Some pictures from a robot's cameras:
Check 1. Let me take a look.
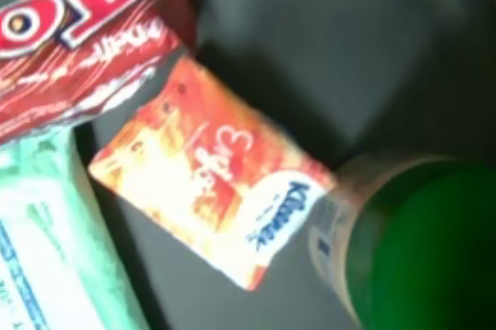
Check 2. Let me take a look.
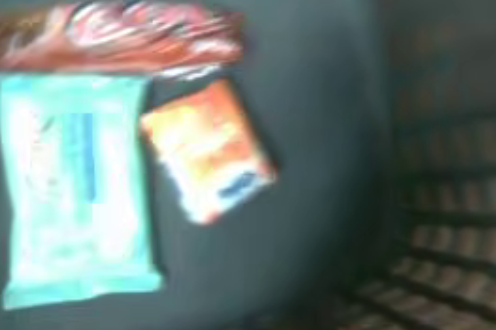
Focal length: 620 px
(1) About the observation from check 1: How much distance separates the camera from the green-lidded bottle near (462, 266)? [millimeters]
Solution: 173 mm or so.
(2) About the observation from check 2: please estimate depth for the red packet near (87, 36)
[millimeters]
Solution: I'd say 344 mm.
